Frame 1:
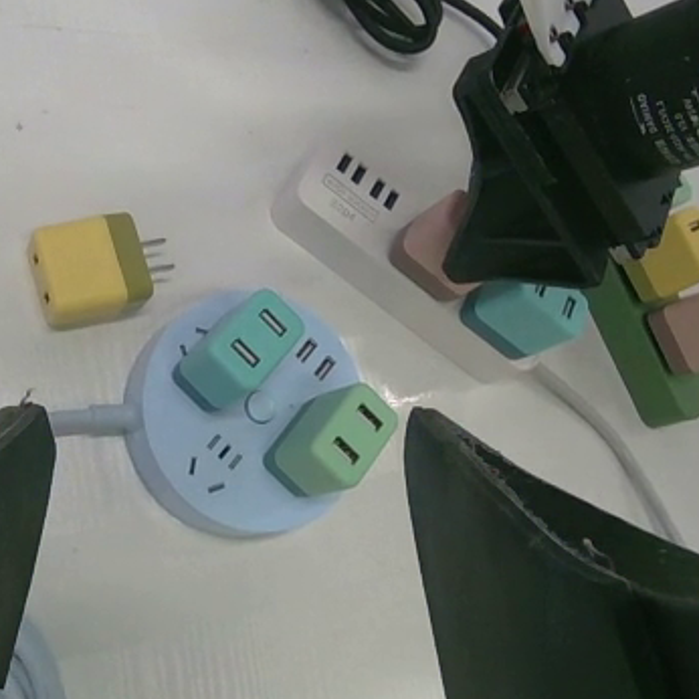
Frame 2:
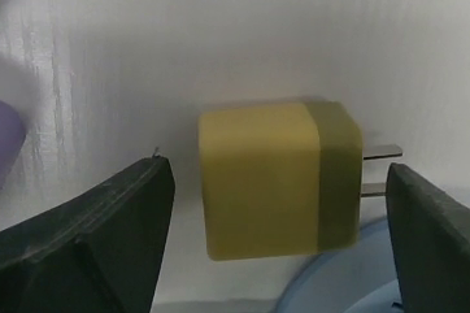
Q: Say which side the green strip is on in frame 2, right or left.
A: right
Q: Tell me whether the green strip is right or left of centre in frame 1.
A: right
